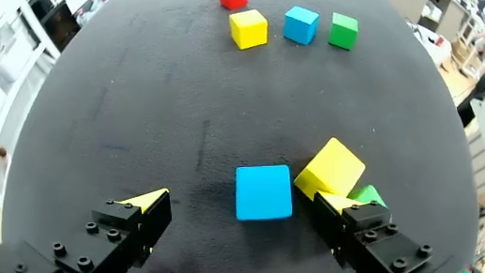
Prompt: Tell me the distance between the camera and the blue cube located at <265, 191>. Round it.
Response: 4 inches

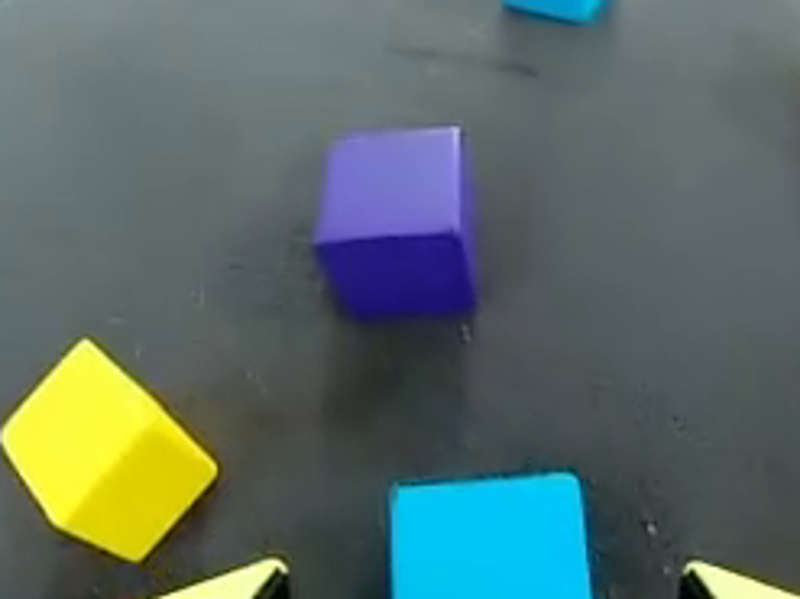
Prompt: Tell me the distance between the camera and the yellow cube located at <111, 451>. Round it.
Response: 4 inches

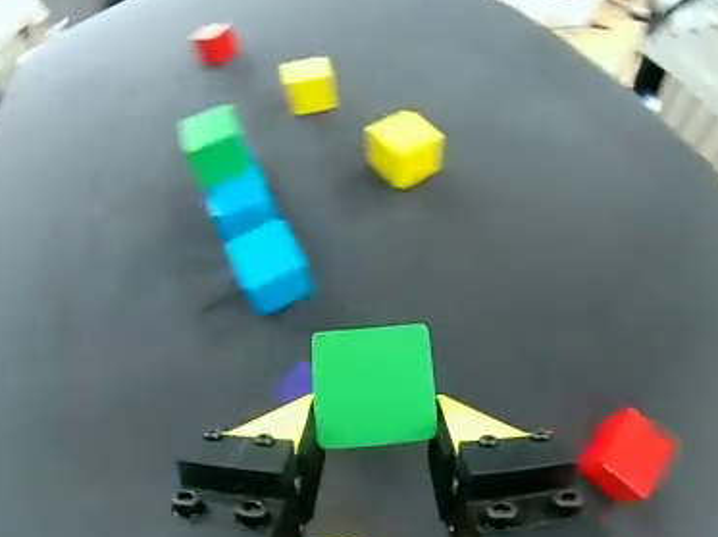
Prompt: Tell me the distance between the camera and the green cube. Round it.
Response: 4 inches

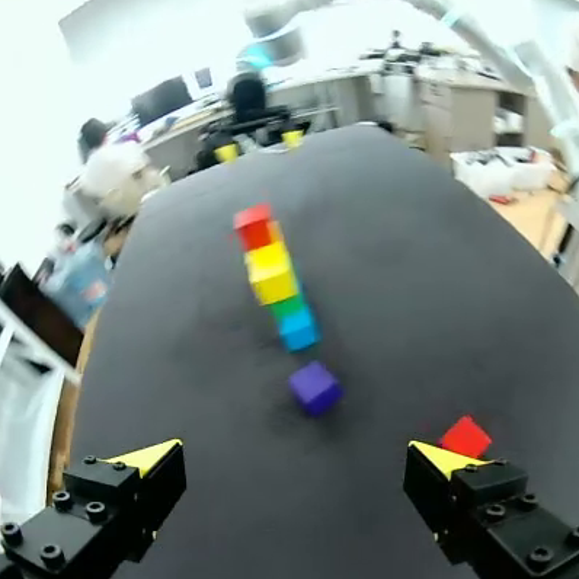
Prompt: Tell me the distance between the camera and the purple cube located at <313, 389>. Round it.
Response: 10 inches

